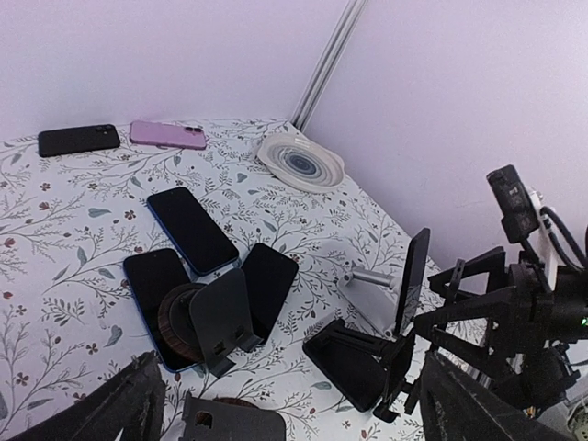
Find the distance between the black phone stand at 219,307 and the camera. Tell me briefly.
It's 270 millimeters away.

If you want to line up with the black phone stand at 219,307, is it a left or a right move? Tell me briefly.
Left, as far as I can tell.

